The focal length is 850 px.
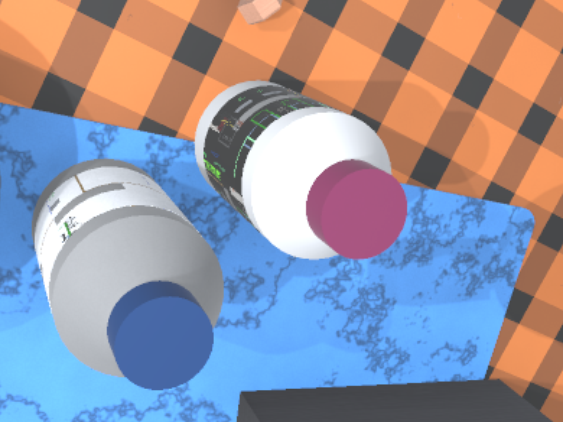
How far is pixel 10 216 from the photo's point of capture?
34.2 cm

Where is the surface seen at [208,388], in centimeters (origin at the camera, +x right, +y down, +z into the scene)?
(-3.4, 8.2, 39.7)

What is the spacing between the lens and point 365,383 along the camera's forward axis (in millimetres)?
427

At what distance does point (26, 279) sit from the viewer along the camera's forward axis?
352 millimetres

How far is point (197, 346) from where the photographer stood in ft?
0.838

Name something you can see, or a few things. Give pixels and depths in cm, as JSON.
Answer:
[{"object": "bottle", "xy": [126, 275], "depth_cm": 26.1}]

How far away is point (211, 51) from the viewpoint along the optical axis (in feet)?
1.161

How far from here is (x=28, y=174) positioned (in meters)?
0.340

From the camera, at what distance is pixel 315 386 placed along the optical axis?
1.369ft

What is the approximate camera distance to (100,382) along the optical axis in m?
0.377

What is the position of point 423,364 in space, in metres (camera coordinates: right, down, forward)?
(0.072, 0.078, 0.436)
